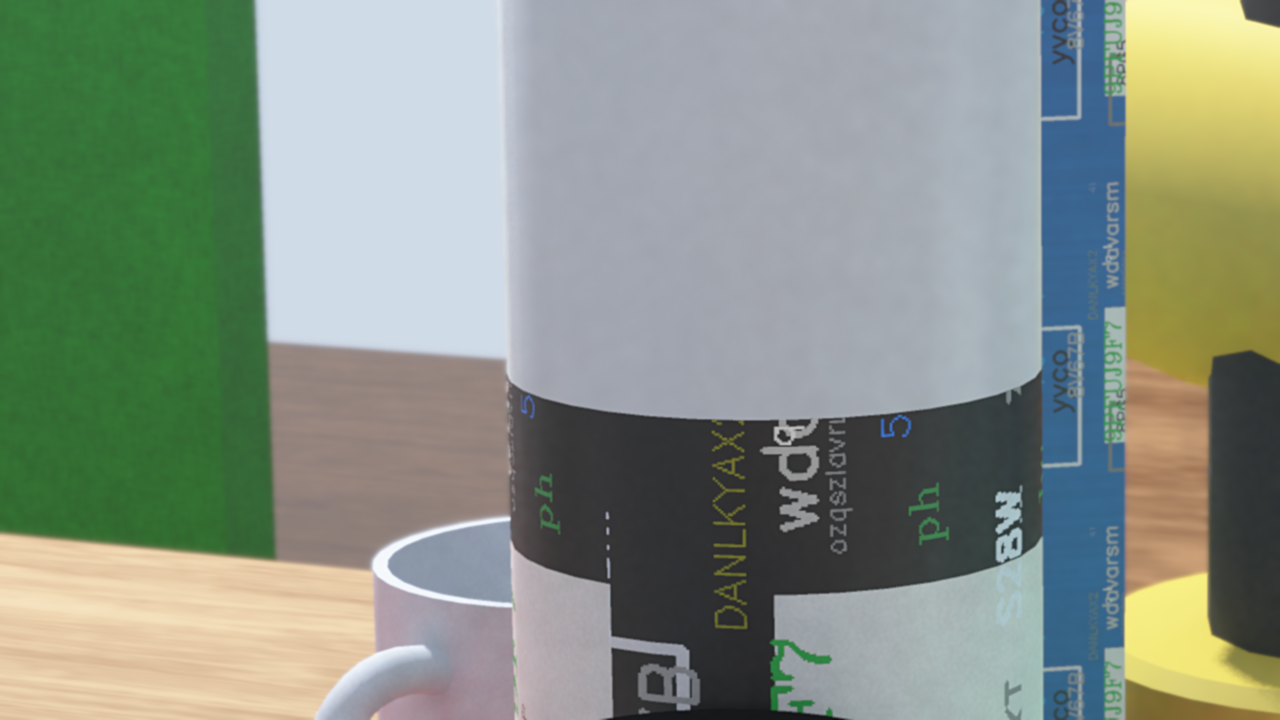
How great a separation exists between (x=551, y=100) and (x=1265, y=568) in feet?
1.178

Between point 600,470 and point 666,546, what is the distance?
0.053 feet

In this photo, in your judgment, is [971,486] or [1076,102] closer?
[971,486]

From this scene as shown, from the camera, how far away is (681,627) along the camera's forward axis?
0.679m

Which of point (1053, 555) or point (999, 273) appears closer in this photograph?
point (999, 273)

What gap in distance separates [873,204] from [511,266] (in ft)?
0.216

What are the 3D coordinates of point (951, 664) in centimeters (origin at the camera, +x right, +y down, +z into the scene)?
(4.9, 4.8, 68.6)

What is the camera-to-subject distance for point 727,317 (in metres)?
0.668

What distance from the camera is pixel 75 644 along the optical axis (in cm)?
117.0

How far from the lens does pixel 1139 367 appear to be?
9.389ft

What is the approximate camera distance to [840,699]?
0.679m

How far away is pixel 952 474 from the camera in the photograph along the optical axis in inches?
26.80

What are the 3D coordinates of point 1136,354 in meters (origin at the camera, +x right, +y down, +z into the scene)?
(0.118, -0.001, 1.029)

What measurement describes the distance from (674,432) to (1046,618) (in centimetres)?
25.2

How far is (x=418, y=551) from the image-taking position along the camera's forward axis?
0.929 m

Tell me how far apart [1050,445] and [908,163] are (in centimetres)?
24.3

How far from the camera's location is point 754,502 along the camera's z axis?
672 millimetres

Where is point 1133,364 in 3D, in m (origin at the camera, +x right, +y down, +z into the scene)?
(0.327, 0.003, 2.863)

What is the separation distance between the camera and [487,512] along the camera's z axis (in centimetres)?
513.4
